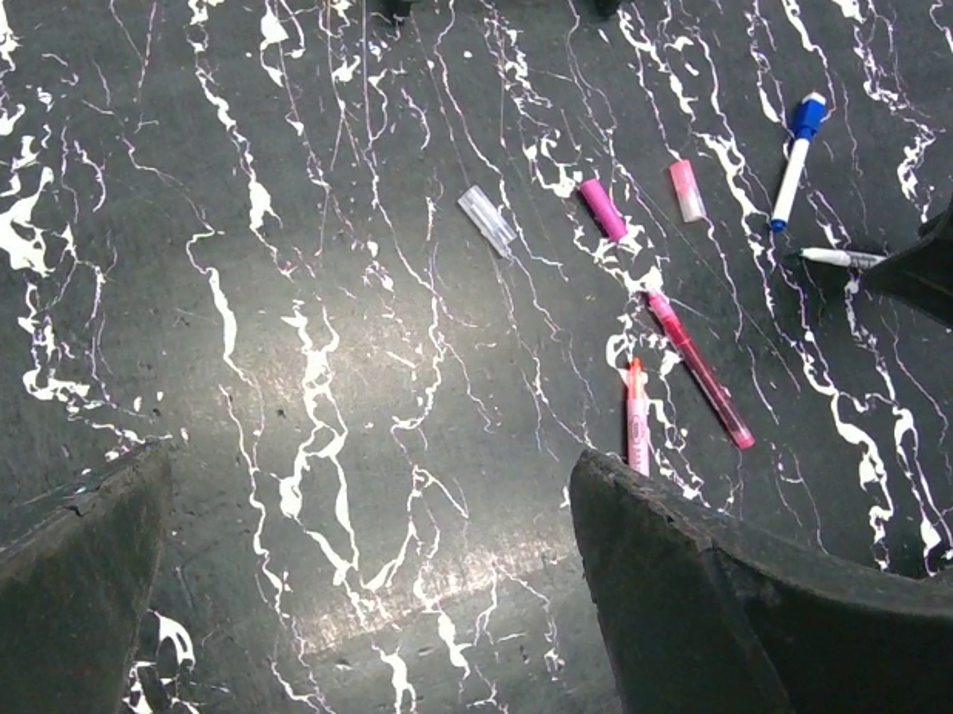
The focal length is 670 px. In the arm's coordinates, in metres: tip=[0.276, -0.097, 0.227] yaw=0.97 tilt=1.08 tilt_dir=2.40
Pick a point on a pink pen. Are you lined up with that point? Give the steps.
Pink pen: at (699, 370)
Where the gripper would land if lowered straight down: (277, 481)
Error right in the picture: about 0.258 m
Error up in the picture: about 0.069 m
Picture right, in the arm's axes = (cos(yaw), sin(yaw)) = (cos(0.97), sin(0.97)) = (0.565, 0.825)
Picture up, in the arm's axes = (-sin(yaw), cos(yaw)) = (-0.825, 0.565)
Move = error right * picture right + error up * picture up = 0.258 * (0.565, 0.825) + 0.069 * (-0.825, 0.565) = (0.089, 0.252) m
New position = tip + move = (0.276, -0.097) + (0.089, 0.252) = (0.365, 0.155) m
Distance to move = sqrt(0.089^2 + 0.252^2) = 0.267 m
Lined up (within 0.02 m)? 0.267 >= 0.02, so no
